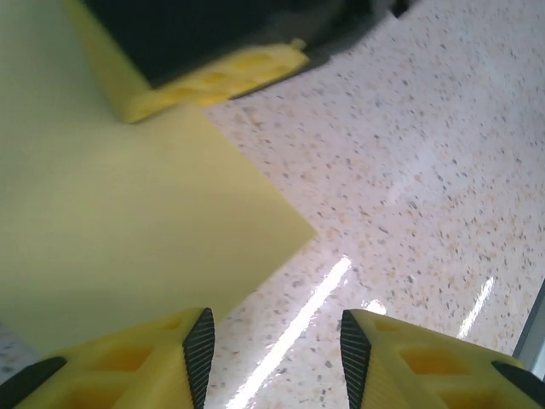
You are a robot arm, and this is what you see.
The fingertips will meet the paper at [133, 223] after a gripper-frame move of 2.2 inches to the left, 0.4 inches up and 1.6 inches forward.
